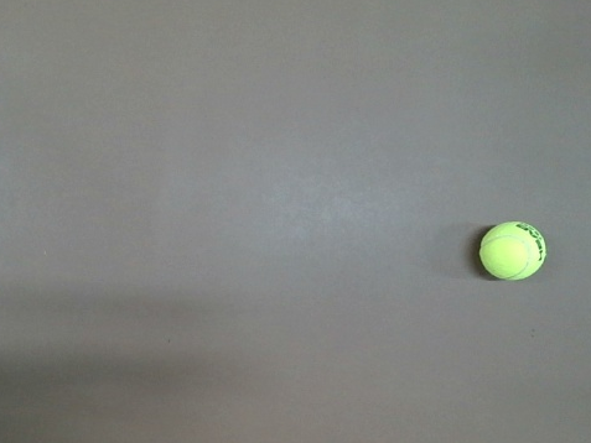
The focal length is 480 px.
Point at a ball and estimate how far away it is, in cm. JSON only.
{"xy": [512, 251], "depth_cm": 52.0}
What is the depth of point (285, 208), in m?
0.56
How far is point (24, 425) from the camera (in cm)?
59.3
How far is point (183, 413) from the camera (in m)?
0.59
